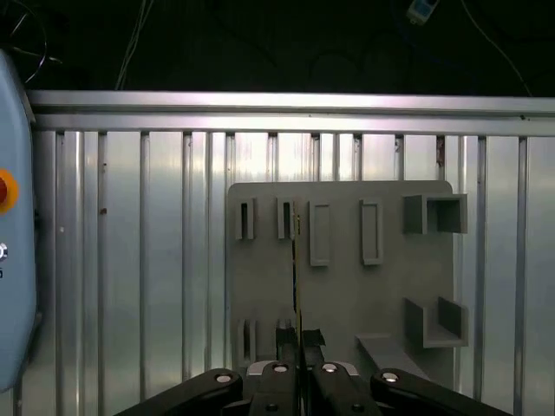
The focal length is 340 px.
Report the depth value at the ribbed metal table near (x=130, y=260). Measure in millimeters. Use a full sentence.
In camera coordinates, the ribbed metal table near (x=130, y=260) has a depth of 322 millimeters.
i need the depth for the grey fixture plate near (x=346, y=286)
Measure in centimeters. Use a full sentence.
Along the camera's viewing axis, the grey fixture plate near (x=346, y=286) is 31.6 centimeters out.
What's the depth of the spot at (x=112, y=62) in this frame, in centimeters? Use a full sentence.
The z-distance from the camera to the spot at (x=112, y=62) is 114.6 centimeters.
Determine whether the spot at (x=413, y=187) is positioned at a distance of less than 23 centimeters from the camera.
nope
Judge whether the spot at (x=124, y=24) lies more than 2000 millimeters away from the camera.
nope
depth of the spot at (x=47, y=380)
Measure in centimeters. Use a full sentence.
Measured from the camera, the spot at (x=47, y=380) is 32.1 centimeters away.
